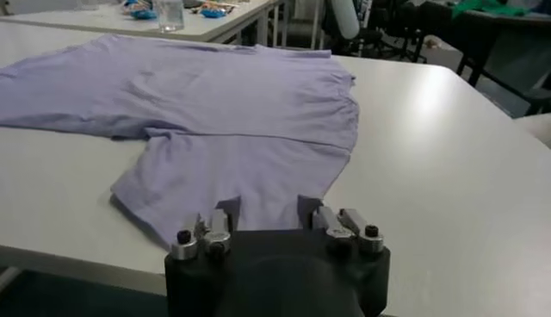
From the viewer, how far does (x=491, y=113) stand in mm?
350

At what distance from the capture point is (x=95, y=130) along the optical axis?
0.963 feet

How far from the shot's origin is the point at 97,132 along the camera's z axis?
293 mm
